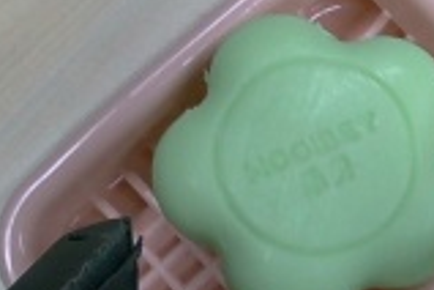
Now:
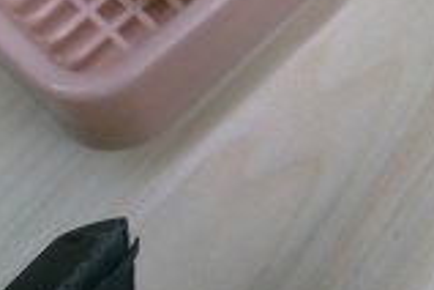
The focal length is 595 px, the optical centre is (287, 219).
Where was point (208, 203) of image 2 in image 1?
out of view
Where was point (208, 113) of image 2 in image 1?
out of view
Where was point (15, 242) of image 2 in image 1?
out of view
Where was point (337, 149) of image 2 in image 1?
out of view
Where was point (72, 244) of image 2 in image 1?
on the gripper
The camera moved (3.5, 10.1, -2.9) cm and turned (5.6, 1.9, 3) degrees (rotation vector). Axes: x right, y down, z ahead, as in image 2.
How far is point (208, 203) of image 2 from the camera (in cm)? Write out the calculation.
In image 1: out of view, so can't triangulate
Depth by eye ≈ 17.5 cm
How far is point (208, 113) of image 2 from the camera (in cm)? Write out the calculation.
In image 1: out of view, so can't triangulate
Depth by eye ≈ 18.1 cm
